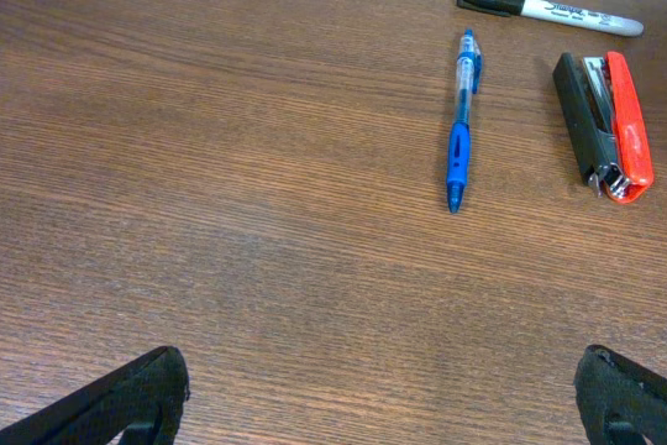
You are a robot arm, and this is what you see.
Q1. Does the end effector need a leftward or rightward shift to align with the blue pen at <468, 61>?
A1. right

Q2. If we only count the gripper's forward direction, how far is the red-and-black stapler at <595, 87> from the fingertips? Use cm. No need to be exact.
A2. approx. 18 centimeters

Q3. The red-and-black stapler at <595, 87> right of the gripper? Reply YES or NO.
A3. YES

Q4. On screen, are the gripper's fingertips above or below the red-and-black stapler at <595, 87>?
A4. below

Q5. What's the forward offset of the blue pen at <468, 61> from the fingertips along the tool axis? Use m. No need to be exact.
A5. approx. 0.21 meters

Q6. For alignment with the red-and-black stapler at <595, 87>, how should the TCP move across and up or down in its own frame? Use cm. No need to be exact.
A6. 13 centimeters right, then 4 centimeters up

